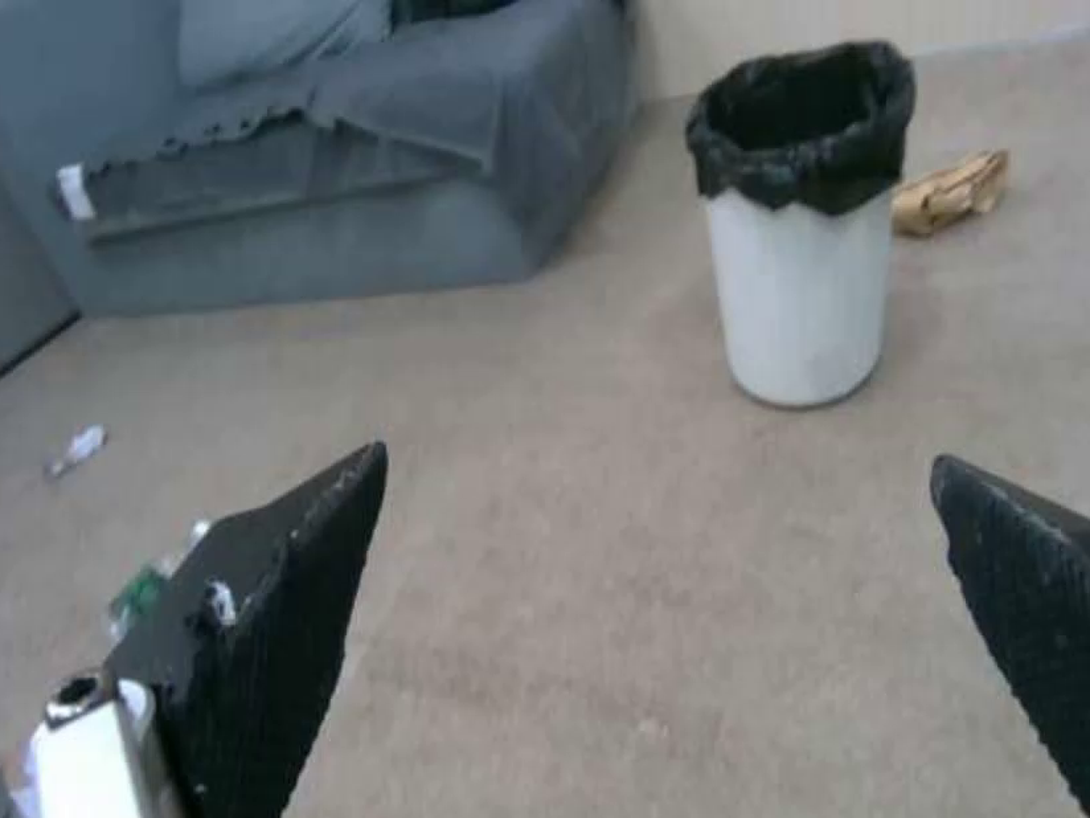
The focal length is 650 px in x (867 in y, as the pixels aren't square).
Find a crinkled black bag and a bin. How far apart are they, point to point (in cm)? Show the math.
Crinkled black bag: at (754, 127), depth ≈ 83.9 cm
Bin: at (798, 256), depth ≈ 71.1 cm
Gap in the image plane ≈ 15.9 cm
Depth gap = 83.9 - 71.1 = 12.8 cm
Total distance = sqrt(gap in the image plane^2 + depth gap^2) = sqrt(15.9^2 + 12.8^2) = 20.4 cm
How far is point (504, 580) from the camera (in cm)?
75.1
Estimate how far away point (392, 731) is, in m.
0.651
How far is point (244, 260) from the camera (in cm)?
146.3
